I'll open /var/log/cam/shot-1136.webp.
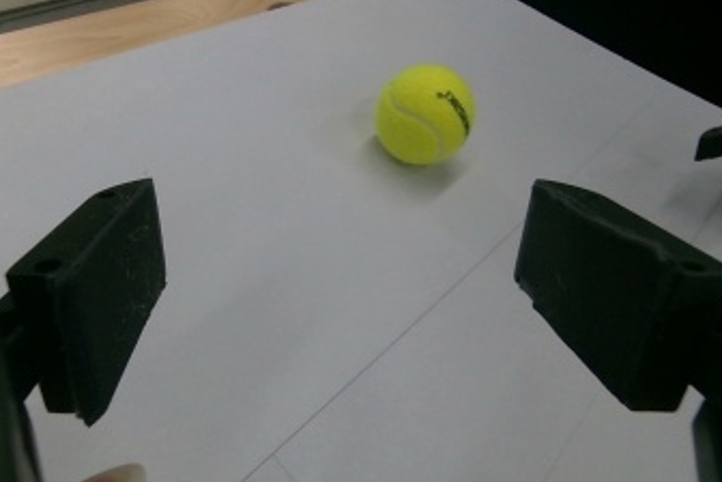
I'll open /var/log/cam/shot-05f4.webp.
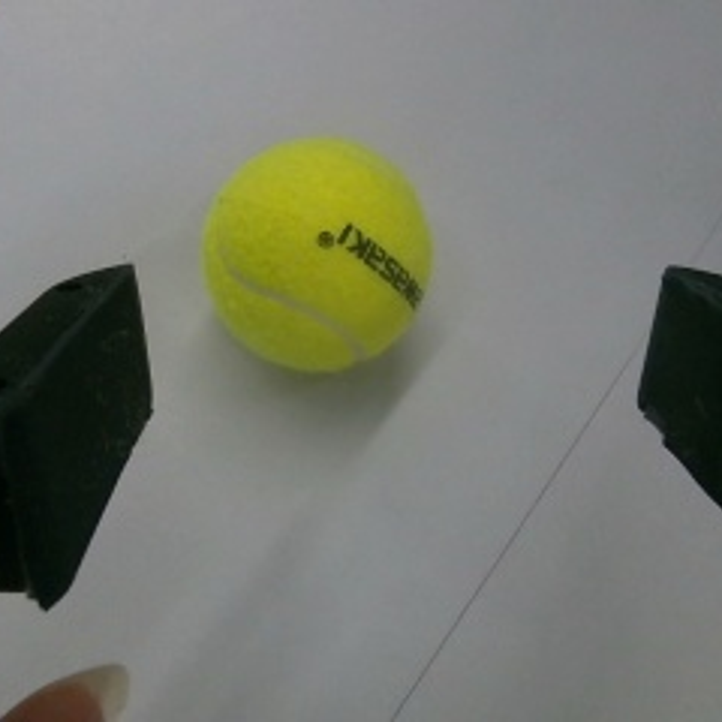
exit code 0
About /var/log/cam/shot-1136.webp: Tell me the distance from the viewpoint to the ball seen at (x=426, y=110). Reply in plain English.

Looking through the camera, the ball seen at (x=426, y=110) is about 0.290m away.

